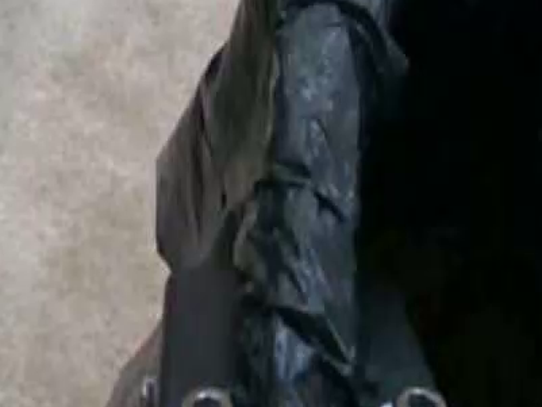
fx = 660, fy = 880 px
### distance camera the surface at [29, 380]
[cm]
41.2

### distance camera the surface at [34, 318]
[cm]
43.9

### distance camera the surface at [325, 199]
[cm]
10.4

